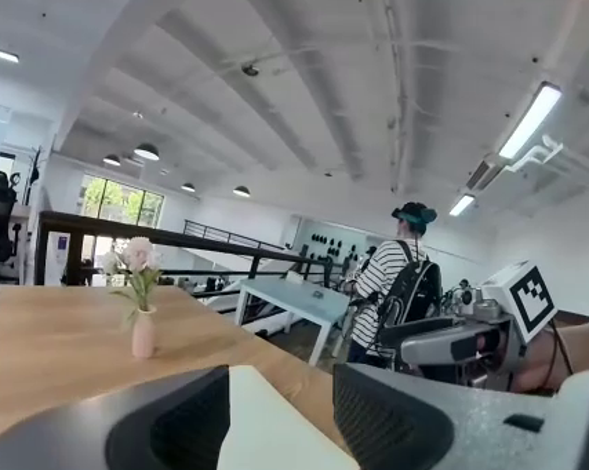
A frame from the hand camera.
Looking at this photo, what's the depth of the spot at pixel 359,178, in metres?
Roughly 6.116 metres.

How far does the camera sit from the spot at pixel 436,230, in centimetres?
Roughly 520.5 centimetres.

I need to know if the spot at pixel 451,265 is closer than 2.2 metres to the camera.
No.

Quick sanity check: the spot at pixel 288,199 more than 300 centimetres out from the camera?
Yes.

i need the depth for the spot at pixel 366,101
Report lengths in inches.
Roughly 122.0 inches.

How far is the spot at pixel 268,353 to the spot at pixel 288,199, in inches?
Roughly 241.5 inches.

